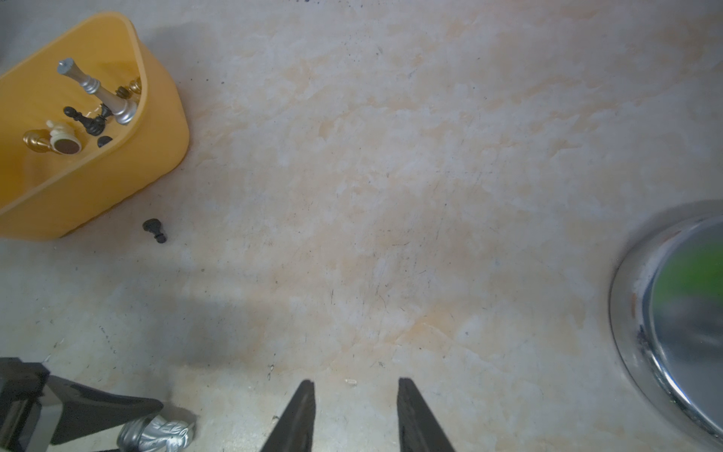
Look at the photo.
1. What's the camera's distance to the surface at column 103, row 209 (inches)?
11.0
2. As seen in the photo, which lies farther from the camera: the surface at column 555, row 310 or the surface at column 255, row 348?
surface at column 255, row 348
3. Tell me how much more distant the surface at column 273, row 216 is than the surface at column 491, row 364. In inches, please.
2.3
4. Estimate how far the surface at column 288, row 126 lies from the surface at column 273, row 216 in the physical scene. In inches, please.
3.7
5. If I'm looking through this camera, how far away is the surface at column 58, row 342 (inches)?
10.4
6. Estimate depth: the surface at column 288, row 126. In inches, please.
10.6
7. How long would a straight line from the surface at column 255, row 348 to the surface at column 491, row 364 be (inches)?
7.7
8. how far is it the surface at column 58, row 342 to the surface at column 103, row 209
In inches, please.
5.3
